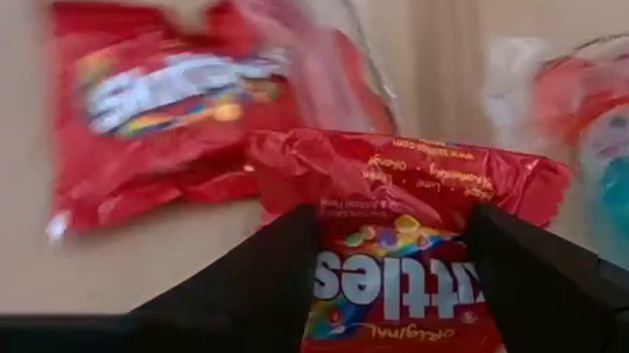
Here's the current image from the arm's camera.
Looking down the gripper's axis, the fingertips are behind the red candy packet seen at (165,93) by 2.2 cm.
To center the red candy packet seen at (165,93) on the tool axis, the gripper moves 6.4 cm to the left and 2.8 cm up.
